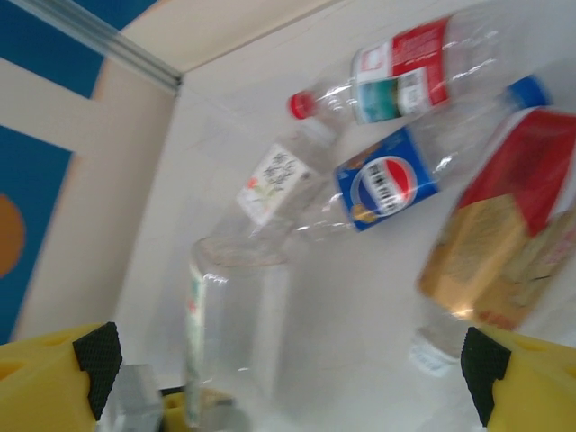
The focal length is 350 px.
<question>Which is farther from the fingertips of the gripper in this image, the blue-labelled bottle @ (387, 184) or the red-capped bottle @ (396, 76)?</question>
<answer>the red-capped bottle</answer>
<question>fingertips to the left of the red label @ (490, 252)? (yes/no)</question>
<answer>yes</answer>
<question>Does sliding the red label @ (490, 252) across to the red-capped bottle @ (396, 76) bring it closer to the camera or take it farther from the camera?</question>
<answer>farther</answer>
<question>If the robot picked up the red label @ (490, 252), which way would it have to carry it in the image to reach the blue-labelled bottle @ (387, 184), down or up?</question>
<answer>up</answer>
